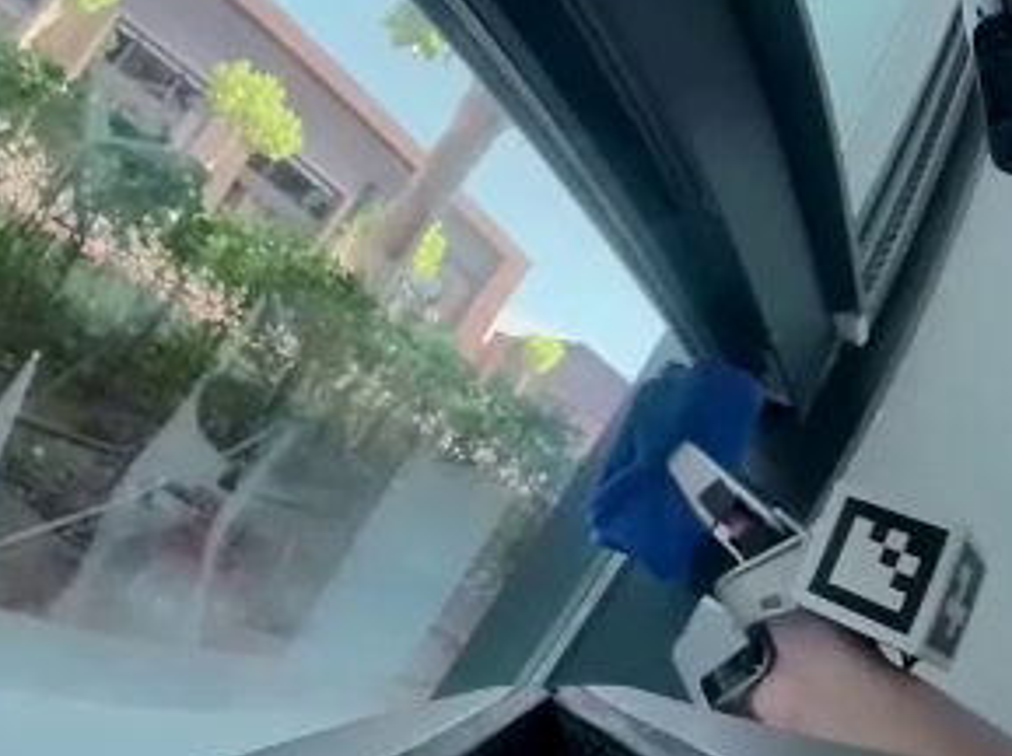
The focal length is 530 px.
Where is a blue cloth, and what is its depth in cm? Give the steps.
Location: (709, 407)
Edge pixels: (629, 555), (718, 361)
Span in pixels = sqrt((718 - 629)^2 + (555 - 361)^2) = 213 px
Physical span: about 14.4 cm
Distance from the camera = focal length * physical span / span in pixels = 530 * 14.4 / 213 = 35.8 cm
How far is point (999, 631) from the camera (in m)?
0.301
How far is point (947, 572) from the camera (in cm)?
19.0
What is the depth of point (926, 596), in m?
0.193
